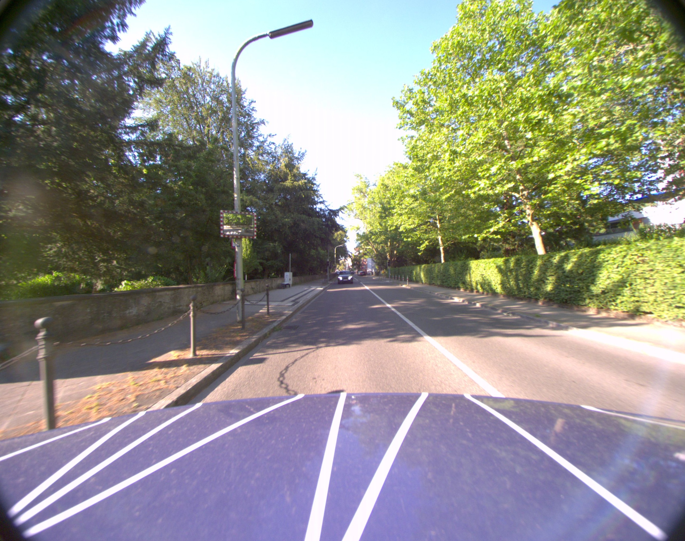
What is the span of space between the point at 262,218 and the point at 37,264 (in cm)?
1806

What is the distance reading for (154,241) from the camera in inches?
299

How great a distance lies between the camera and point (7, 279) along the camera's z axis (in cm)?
519

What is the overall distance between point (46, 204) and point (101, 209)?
107 cm

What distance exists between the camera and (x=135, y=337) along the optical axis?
579 cm

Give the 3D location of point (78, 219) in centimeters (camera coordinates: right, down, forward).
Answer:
(-663, -133, 601)

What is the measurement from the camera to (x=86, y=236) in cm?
670

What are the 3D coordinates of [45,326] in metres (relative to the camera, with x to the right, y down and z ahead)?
(-5.52, 0.98, 4.45)

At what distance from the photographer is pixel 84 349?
491 centimetres

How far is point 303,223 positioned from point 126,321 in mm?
20138

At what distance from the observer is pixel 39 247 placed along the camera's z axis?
17.1 feet

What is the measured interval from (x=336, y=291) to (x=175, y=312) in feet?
40.9

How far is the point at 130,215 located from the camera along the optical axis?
6.46m

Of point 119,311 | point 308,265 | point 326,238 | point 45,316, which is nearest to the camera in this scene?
point 45,316

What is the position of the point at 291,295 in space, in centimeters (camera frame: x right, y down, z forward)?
(-327, 140, 1494)

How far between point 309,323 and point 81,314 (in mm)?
5253

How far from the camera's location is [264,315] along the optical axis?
29.1 ft

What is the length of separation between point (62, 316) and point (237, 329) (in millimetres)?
3351

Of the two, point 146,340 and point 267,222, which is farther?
point 267,222

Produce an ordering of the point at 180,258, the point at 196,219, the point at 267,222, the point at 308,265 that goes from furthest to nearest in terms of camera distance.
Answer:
the point at 308,265 > the point at 267,222 > the point at 180,258 > the point at 196,219

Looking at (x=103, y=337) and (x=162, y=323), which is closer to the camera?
(x=103, y=337)

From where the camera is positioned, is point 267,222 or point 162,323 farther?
point 267,222

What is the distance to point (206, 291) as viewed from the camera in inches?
373
